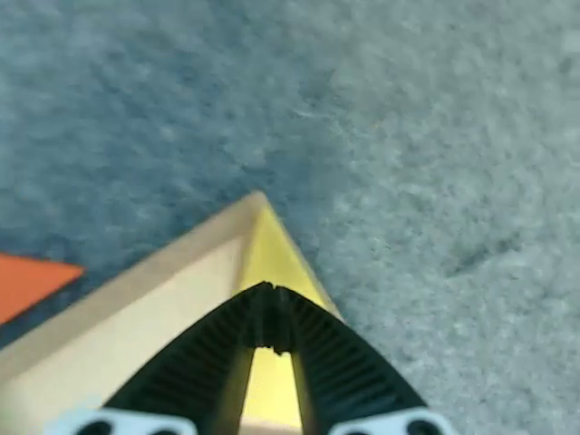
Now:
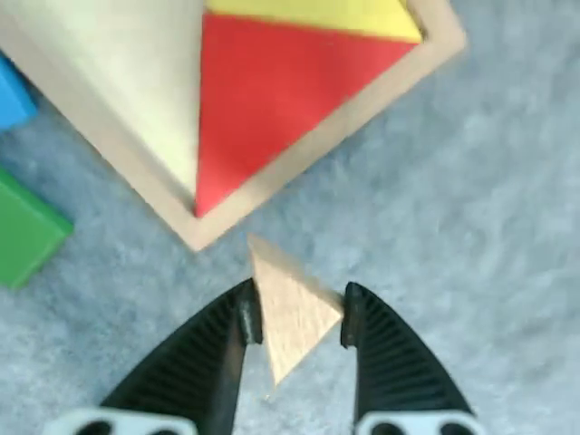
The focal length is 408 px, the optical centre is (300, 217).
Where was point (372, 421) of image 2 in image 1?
on the gripper
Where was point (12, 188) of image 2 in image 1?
out of view
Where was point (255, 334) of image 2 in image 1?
on the gripper
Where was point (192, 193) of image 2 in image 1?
out of view
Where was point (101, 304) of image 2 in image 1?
out of view
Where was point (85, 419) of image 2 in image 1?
on the gripper
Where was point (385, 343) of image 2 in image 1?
on the gripper
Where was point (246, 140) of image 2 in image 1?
out of view
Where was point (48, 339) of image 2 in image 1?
out of view
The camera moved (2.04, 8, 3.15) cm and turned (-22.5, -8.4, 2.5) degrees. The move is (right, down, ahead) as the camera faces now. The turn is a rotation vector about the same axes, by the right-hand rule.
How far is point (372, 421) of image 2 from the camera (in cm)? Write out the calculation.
Match in image 1: it moves with the camera, so can't triangulate
Depth by eye ≈ 7.6 cm
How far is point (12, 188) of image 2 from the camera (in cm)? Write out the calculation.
Match in image 1: out of view, so can't triangulate
Depth by eye ≈ 14.6 cm
